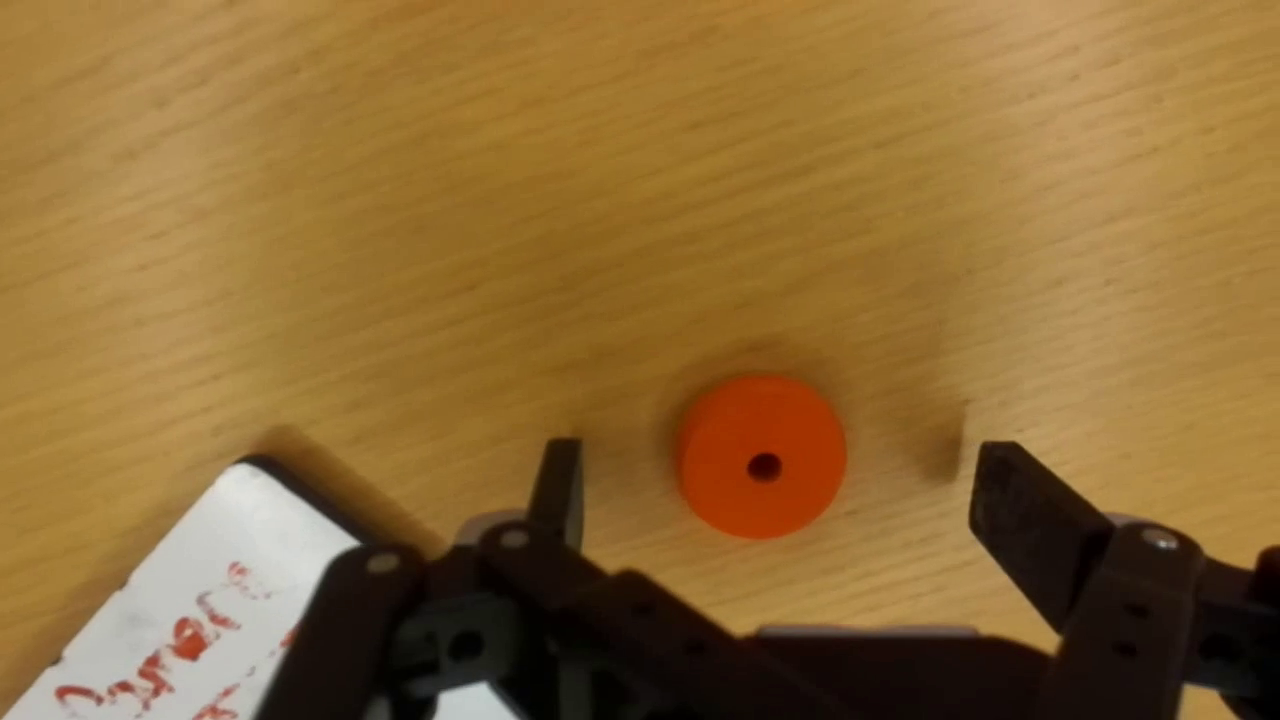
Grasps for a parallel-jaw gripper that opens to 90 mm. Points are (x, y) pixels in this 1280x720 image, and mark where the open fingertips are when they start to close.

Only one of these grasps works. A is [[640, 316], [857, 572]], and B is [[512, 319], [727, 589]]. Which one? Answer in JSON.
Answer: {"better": "A", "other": "slips"}

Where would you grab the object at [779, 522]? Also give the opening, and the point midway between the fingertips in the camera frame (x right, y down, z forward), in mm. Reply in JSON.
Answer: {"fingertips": [[634, 499], [882, 397]], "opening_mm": 60, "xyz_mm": [25, 19, 164]}

